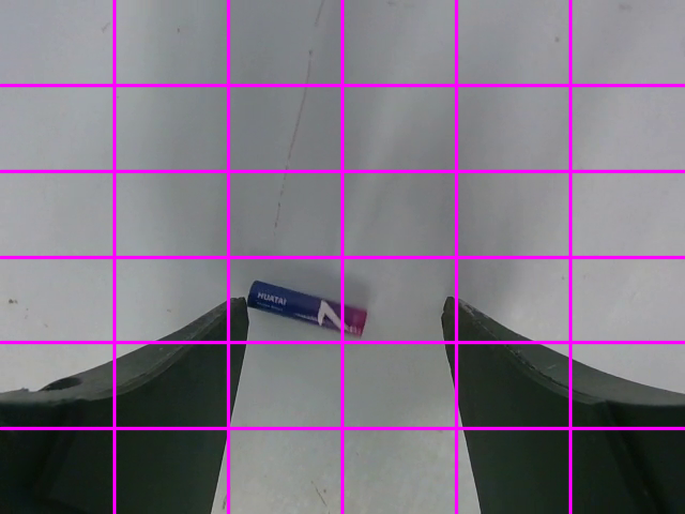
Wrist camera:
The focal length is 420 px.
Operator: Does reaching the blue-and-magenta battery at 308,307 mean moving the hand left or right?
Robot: Left.
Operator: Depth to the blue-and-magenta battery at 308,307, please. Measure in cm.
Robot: 15.4 centimeters.
